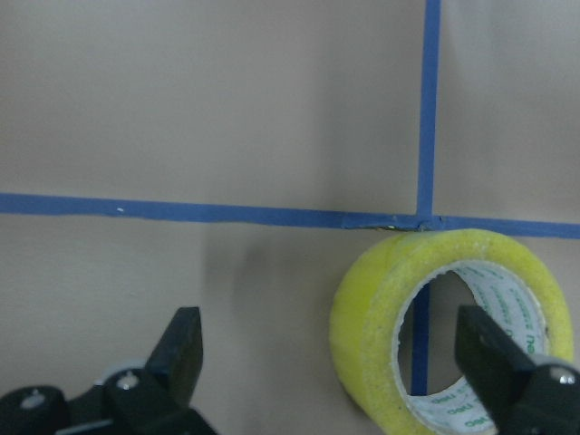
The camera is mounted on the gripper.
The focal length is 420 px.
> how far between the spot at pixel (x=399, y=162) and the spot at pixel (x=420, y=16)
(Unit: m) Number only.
0.092
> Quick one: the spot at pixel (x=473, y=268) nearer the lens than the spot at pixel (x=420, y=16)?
Yes.
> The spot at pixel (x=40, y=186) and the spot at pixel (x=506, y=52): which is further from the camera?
spot at pixel (x=506, y=52)
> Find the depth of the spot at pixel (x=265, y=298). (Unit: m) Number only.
0.228
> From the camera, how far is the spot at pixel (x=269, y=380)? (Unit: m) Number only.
0.226
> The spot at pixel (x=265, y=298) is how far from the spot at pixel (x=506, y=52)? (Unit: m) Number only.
0.215
